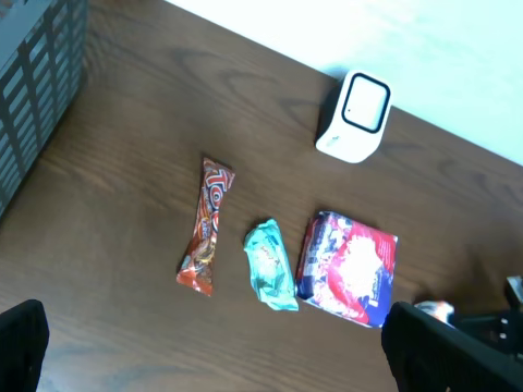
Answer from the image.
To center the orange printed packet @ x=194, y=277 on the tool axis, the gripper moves 2 cm to the left and 21 cm down.
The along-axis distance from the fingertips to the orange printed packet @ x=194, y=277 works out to 28 cm.
